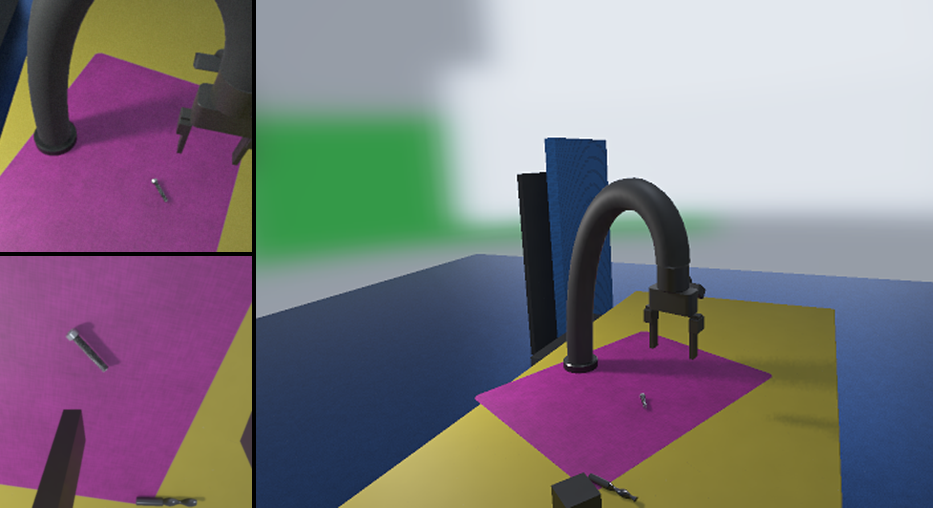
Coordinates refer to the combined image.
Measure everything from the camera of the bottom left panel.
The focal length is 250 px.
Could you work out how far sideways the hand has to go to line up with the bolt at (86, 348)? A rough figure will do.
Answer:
Left 60 mm.
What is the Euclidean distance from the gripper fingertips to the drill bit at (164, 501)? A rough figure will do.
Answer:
299 mm.
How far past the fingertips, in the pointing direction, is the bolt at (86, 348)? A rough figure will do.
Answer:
119 mm.
